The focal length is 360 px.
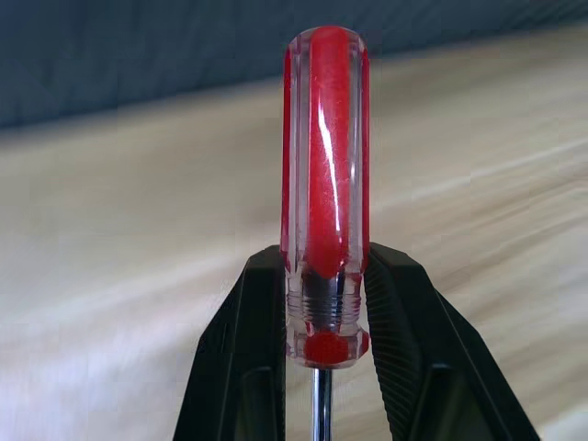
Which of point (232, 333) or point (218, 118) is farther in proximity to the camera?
point (218, 118)

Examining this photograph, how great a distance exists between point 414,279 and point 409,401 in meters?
0.023

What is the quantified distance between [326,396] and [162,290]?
106mm

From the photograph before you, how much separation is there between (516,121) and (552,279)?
0.350 feet

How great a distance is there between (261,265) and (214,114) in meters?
0.156

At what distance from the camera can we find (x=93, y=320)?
16.7 cm

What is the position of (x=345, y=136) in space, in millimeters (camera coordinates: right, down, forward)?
(12, -20, 83)

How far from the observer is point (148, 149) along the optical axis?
0.201m

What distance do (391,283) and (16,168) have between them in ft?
0.672

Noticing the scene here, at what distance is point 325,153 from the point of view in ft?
0.274

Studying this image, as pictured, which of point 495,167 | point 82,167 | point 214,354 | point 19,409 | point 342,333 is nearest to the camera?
point 214,354

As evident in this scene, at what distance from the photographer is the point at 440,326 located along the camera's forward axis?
0.211 feet

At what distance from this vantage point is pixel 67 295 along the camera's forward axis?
16.9 centimetres

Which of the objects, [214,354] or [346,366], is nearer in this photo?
[214,354]

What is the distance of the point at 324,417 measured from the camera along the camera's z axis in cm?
10.0

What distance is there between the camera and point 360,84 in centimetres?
8.5

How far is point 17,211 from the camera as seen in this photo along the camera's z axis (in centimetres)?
18.0

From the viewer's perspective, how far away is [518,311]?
0.652ft

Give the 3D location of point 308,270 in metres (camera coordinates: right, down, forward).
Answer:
(0.003, 0.011, 0.086)

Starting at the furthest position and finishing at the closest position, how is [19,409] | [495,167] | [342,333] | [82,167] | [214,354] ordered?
1. [495,167]
2. [82,167]
3. [19,409]
4. [342,333]
5. [214,354]

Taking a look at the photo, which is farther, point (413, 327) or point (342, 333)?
point (342, 333)

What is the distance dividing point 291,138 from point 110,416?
0.148 metres

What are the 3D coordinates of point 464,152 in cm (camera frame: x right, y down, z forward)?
(10.7, -4.3, 22.6)
